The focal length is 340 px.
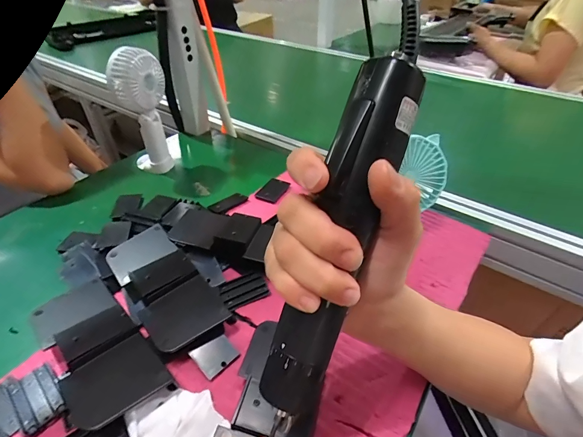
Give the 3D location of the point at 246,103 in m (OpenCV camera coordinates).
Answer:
(-0.223, -0.573, 1.677)

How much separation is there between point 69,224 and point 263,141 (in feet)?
1.211

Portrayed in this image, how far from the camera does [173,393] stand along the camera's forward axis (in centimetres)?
29.7

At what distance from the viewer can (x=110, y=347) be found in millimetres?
305

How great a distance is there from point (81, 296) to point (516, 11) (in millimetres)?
1542

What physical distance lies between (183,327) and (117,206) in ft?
0.894

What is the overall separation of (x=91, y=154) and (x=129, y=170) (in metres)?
0.399

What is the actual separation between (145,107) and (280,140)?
26.3cm

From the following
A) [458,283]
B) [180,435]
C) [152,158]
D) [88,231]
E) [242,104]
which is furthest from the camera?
[242,104]

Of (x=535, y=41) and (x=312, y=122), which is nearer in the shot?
(x=535, y=41)

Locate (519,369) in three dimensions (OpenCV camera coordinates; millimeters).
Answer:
(194, 129, 288)

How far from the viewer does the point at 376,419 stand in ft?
0.933

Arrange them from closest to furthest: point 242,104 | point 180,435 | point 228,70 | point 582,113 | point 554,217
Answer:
point 180,435
point 582,113
point 554,217
point 228,70
point 242,104

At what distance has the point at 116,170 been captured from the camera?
59.6 cm

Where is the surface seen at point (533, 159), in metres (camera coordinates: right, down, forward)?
(0.797, -0.194, 1.113)

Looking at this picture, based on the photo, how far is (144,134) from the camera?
548 millimetres

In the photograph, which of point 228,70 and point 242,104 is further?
point 242,104

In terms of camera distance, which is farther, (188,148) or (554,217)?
(554,217)

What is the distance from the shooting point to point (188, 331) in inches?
12.62

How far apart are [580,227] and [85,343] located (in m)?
1.686

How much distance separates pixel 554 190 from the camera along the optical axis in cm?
122.1

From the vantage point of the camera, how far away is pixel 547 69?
1.024 m

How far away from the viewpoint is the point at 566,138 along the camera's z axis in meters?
1.032
